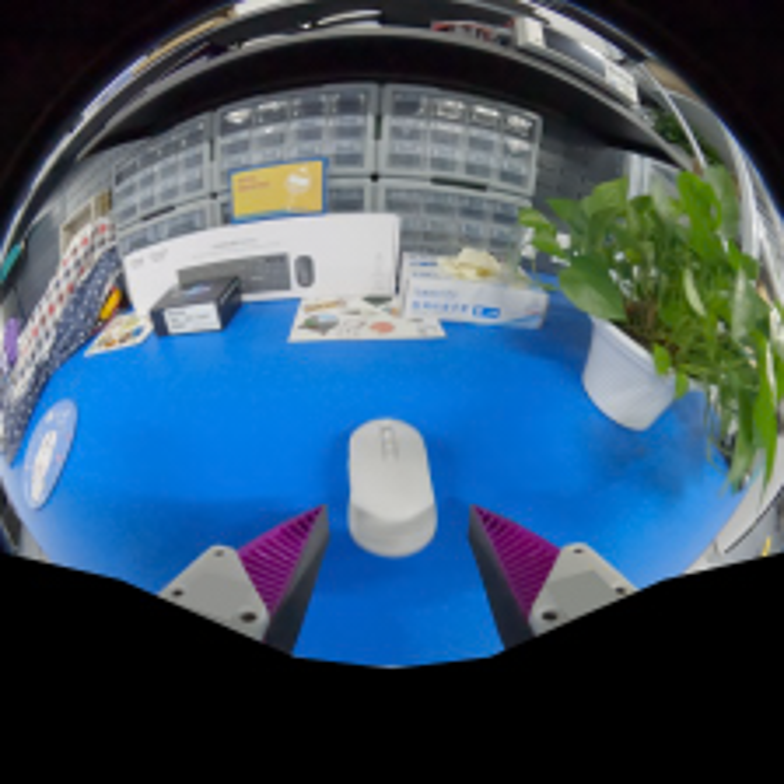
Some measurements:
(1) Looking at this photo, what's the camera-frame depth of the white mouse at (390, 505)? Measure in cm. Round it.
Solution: It's about 19 cm away.
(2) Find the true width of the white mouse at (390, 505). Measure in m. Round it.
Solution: 0.06 m
